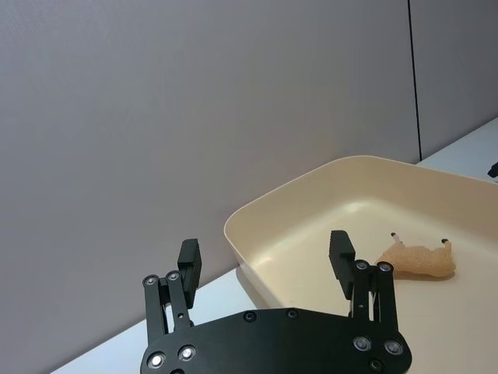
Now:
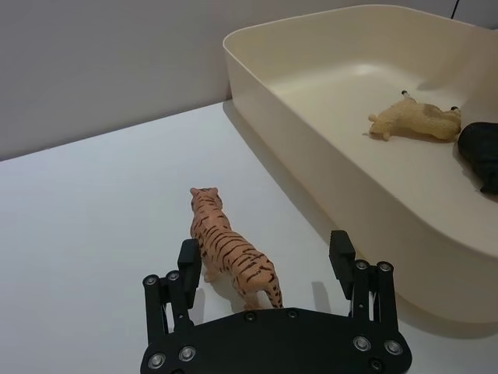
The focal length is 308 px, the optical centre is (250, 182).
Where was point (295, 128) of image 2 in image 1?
hidden
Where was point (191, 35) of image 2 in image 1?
[198, 226]
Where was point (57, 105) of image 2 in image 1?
[94, 313]
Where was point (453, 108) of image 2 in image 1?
[443, 241]
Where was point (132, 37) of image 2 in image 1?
[151, 243]
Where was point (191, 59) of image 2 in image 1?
[202, 243]
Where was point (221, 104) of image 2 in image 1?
[234, 271]
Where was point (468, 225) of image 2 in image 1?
out of view
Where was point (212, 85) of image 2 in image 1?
[224, 257]
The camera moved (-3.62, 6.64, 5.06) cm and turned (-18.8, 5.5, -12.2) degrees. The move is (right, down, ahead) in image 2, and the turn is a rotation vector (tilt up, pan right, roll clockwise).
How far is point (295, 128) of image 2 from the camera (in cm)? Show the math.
Same point in image 1: hidden, so can't triangulate
Estimated depth: about 22.2 cm
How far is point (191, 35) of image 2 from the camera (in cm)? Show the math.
Same point in image 1: (198, 226)
Lens distortion: small
Corrected for the turn = (198, 226) rotated by (18.8, -5.5, 12.2) degrees = (169, 109)
Shift in y = 109 - 35 = 74 px
Pixels from centre = 109 - 182 = -73 px
Depth = (focal length * move down - pixels from centre * move ahead) / shift = (308 * 6.64 - (-73) * 5.06) / 74 = (2045.12 - (-369.38)) / 74 = 2414.5 / 74 = 32.6 cm
